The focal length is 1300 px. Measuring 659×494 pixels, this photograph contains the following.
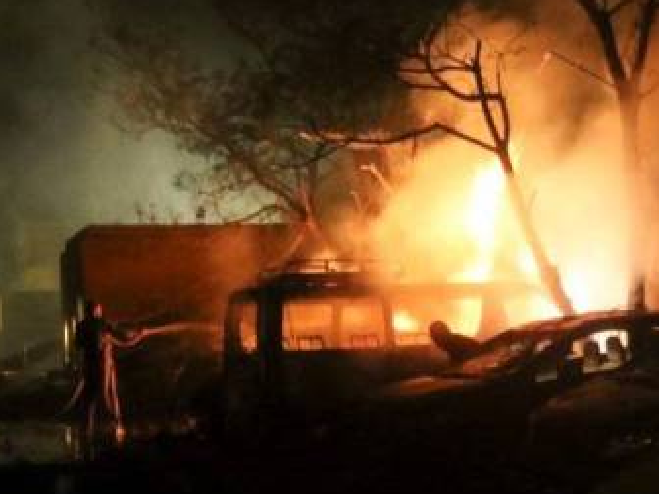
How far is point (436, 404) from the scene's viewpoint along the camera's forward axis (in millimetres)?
10280

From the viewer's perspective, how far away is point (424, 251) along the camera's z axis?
804 inches

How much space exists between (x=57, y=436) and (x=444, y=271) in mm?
6042

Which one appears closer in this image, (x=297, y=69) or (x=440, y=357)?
(x=440, y=357)

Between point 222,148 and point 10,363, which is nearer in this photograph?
point 222,148

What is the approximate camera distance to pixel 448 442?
33.3ft

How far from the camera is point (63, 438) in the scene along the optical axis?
58.8 feet

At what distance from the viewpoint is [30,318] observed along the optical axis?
59194 mm

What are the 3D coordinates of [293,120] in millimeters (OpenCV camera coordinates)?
(-601, -2094, 21565)

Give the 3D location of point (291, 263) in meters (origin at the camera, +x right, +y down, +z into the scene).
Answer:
(-0.39, 0.17, 13.09)

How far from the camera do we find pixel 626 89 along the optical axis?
48.1ft

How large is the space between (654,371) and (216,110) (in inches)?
561

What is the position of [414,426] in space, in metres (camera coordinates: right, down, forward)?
(0.67, 1.42, 10.22)

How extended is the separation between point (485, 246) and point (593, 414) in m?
9.90

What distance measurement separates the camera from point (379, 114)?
21.0 meters

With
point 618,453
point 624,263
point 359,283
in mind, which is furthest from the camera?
point 624,263

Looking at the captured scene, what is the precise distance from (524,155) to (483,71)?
4.62 feet

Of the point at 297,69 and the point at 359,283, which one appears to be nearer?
the point at 359,283

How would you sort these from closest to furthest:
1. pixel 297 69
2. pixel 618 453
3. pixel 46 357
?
1. pixel 618 453
2. pixel 297 69
3. pixel 46 357

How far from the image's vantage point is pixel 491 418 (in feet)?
33.6

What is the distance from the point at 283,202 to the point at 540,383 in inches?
581

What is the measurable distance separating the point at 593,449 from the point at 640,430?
352mm

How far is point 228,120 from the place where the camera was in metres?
22.4
